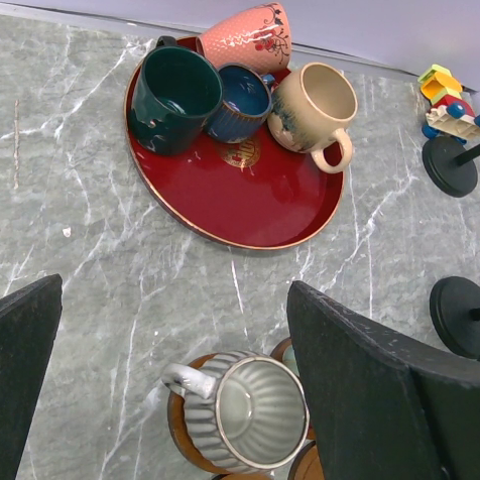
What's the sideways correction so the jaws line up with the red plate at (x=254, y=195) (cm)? For the fingers to line up with the red plate at (x=254, y=195), the hand should shift 8.3cm to the right.
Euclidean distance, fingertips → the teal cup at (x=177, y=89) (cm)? Right now, the teal cup at (x=177, y=89) is 35.8cm from the gripper tips.
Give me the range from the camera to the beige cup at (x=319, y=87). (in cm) The depth at the beige cup at (x=319, y=87) is 50.2cm.
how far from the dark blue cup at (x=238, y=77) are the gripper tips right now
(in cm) Distance from the claw tips to the dark blue cup at (x=238, y=77) is estimated at 39.7cm.
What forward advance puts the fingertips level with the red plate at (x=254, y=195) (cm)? In the gripper's forward direction, the gap from the tips to the red plate at (x=254, y=195) measures 27.5cm.
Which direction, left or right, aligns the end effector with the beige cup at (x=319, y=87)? To bring the tool in line with the beige cup at (x=319, y=87), nudge it right.
